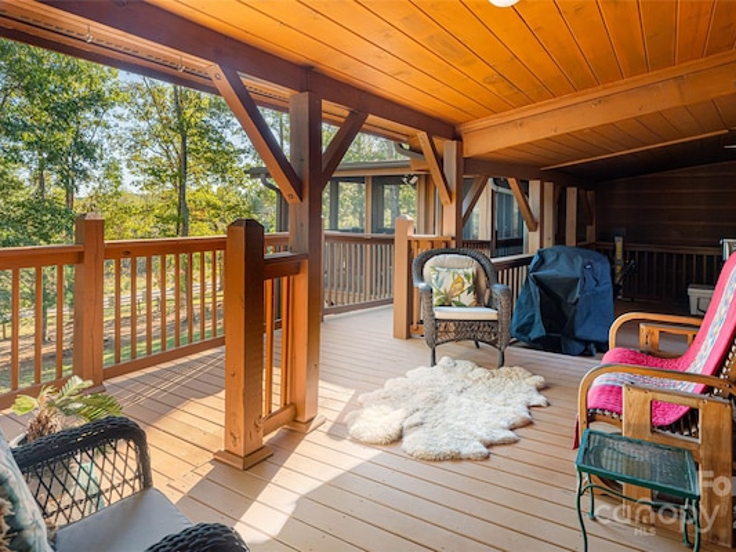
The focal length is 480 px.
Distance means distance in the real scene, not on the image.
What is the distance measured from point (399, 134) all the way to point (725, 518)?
434 cm

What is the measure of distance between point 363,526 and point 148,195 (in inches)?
395

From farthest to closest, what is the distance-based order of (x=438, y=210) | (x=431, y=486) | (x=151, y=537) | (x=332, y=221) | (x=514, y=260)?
1. (x=332, y=221)
2. (x=438, y=210)
3. (x=514, y=260)
4. (x=431, y=486)
5. (x=151, y=537)

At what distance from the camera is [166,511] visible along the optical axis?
1395mm

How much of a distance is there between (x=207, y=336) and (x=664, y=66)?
5.30 metres

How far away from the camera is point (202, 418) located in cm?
308

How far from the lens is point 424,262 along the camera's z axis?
467 cm

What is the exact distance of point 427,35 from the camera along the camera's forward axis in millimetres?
2645

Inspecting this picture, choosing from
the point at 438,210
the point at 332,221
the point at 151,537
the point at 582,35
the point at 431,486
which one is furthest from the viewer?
the point at 332,221

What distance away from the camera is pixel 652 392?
1.86 meters

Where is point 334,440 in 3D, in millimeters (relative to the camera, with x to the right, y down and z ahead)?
(-184, 935, 2760)

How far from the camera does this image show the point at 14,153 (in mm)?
8067

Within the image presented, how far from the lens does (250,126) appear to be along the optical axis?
8.81 feet

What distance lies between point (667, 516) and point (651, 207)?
25.9ft

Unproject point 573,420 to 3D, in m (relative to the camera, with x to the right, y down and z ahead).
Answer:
(1.30, 0.91, 2.98)

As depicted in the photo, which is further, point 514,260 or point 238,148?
point 238,148

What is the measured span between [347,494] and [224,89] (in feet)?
6.97

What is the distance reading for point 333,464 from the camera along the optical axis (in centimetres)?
250

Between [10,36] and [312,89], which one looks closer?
[10,36]

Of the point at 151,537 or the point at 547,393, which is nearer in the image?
the point at 151,537

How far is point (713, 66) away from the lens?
337cm

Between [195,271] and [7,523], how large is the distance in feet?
36.0

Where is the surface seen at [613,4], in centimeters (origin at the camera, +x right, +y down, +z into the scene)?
(123, -136, 236)
